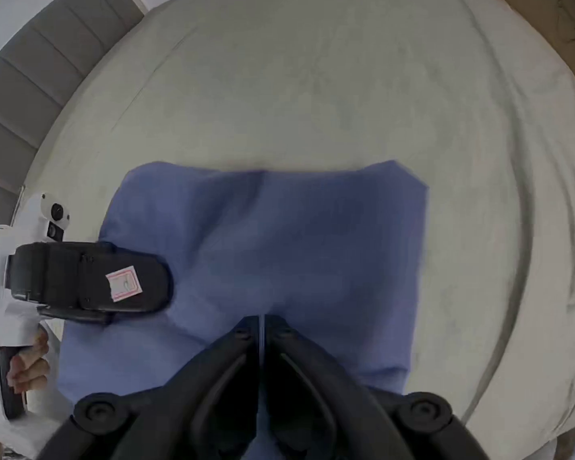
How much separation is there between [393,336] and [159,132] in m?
0.280

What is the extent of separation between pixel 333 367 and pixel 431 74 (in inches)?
10.14

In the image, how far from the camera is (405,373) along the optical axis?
0.110 metres

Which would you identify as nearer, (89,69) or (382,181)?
(382,181)

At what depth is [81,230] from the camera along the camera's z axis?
0.646ft

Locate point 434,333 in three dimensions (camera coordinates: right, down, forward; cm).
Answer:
(9.1, 6.3, 11.4)

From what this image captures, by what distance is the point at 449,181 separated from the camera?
0.137 metres

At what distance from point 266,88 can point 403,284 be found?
0.203m

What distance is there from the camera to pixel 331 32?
0.209m

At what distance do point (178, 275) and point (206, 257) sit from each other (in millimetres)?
25

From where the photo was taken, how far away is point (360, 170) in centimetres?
15.1

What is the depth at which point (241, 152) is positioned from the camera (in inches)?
6.95

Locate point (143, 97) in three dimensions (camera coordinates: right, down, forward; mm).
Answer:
(-203, -193, 247)

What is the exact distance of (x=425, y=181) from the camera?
0.462 feet

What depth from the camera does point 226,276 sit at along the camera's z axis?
0.142m

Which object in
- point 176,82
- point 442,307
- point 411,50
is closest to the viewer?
point 442,307

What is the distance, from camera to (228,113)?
0.636ft

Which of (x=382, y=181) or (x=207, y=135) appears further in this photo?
(x=207, y=135)

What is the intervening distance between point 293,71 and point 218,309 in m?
0.226

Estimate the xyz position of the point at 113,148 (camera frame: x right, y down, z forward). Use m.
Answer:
(-0.223, -0.107, 0.225)

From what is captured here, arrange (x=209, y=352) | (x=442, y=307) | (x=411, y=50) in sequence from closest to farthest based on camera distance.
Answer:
(x=209, y=352) → (x=442, y=307) → (x=411, y=50)

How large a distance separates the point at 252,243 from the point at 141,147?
7.24 inches

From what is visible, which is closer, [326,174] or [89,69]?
[326,174]
